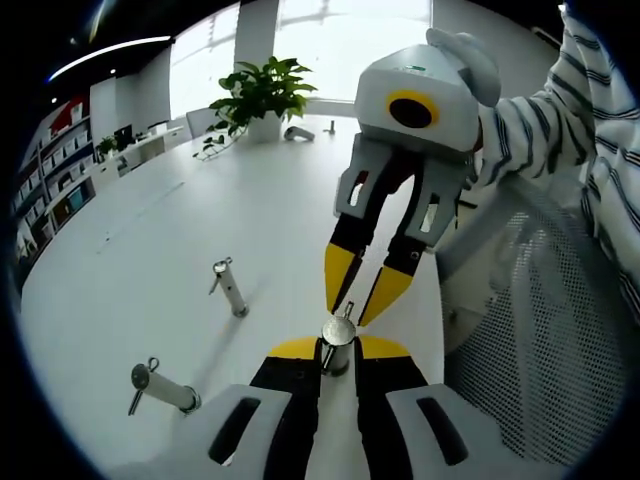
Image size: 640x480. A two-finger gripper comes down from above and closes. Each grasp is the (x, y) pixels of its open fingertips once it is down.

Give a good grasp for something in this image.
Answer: [[209, 286], [251, 297]]

